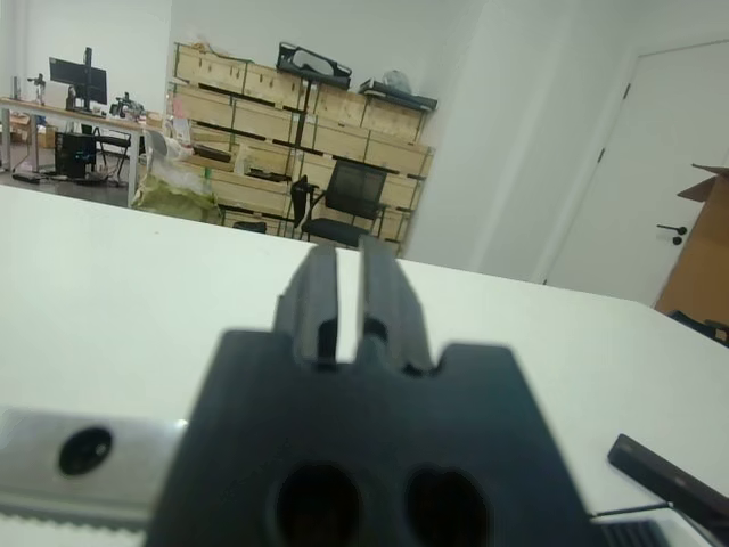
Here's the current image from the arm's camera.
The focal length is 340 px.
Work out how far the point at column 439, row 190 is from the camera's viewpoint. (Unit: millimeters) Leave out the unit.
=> 2387
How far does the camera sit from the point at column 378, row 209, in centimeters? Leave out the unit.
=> 235.7
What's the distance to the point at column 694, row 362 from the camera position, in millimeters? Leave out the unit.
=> 471
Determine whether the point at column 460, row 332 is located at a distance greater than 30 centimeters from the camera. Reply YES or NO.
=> YES
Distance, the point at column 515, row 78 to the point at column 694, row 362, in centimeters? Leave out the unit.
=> 225.0
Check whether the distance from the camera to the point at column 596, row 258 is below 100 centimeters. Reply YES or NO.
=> NO
